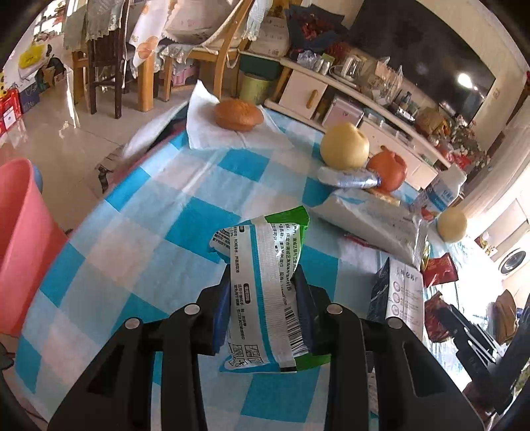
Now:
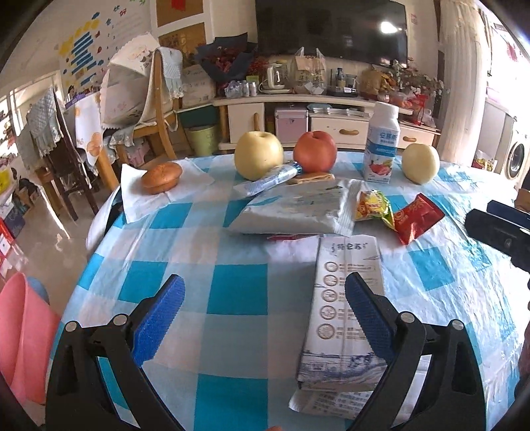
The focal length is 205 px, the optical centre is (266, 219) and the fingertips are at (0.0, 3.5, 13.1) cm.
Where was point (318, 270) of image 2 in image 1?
[390, 286]
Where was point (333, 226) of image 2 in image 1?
[412, 257]
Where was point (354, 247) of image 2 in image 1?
[410, 277]
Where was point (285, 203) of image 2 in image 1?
[372, 213]
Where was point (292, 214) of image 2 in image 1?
[382, 230]
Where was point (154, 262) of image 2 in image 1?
[222, 209]
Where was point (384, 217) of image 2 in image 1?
[423, 259]
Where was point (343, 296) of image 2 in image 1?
[402, 313]
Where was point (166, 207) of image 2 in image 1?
[239, 149]
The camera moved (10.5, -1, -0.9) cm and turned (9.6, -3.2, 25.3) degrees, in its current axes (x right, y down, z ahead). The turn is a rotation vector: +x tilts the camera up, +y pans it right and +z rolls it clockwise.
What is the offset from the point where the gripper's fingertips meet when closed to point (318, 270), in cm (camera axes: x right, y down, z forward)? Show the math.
Same point in image 1: (390, 286)
Lens distortion: too large to triangulate
Estimated depth ~ 15.2 cm
Right of the camera ~ 4.1 cm
Down from the camera ~ 3.9 cm
Offset = (right, down, depth) - fingertips = (4.1, 3.9, 15.2) - (0.0, 3.5, 13.1) = (4.1, 0.4, 2.1) cm
Would the fingertips close on that exact spot? no
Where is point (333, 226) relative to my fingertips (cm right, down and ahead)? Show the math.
Same point in image 1: (412, 257)
Lens distortion: too large to triangulate
Estimated depth ~ 15.7 cm
Right of the camera ~ 5.3 cm
Down from the camera ~ 0.6 cm
Offset = (right, down, depth) - fingertips = (5.3, 0.6, 15.7) - (0.0, 3.5, 13.1) = (5.3, -2.9, 2.6) cm
Would the fingertips close on that exact spot? no
